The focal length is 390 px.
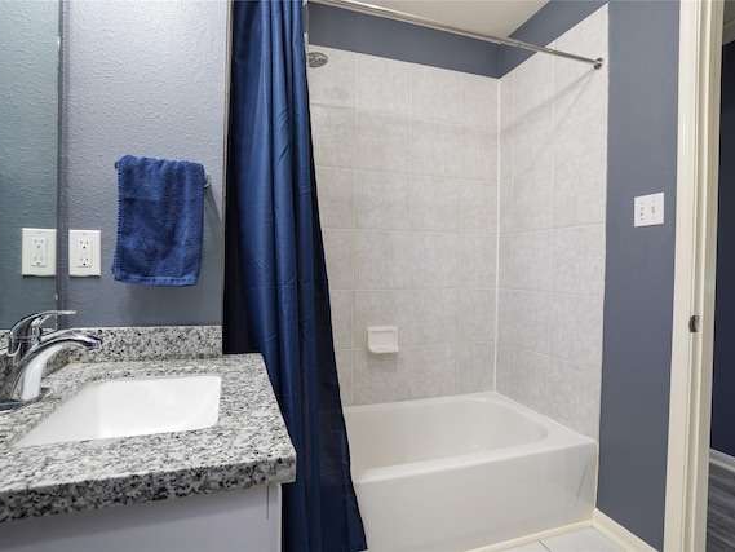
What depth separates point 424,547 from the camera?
1380 millimetres

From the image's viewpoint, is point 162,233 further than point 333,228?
No

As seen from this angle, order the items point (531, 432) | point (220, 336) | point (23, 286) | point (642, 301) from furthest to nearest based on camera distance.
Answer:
point (531, 432)
point (642, 301)
point (220, 336)
point (23, 286)

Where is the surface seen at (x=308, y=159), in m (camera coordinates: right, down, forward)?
(-0.18, -0.36, 1.22)

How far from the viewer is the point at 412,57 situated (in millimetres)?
2091

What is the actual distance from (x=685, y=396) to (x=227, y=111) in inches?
67.6

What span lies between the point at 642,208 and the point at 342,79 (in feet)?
4.76

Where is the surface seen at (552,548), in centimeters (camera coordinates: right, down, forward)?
(71, 104, 150)

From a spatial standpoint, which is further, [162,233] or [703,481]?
[703,481]

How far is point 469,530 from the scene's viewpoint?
4.71ft

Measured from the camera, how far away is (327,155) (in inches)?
76.3

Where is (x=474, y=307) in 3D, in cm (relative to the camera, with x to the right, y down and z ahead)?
(60, 17, 221)

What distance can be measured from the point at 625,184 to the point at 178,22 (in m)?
1.62

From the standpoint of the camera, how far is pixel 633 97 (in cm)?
148

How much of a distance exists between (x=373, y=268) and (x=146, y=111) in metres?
1.20

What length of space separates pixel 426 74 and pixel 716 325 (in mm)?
2254

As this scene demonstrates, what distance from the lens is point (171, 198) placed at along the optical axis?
1.08m

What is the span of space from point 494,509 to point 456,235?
1302 mm

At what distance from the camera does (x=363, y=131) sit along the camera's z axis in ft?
6.54

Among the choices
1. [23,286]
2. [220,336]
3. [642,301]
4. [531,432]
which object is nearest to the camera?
[23,286]

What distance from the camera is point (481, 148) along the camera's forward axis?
7.27ft

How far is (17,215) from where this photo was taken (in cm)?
93

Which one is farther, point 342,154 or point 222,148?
point 342,154
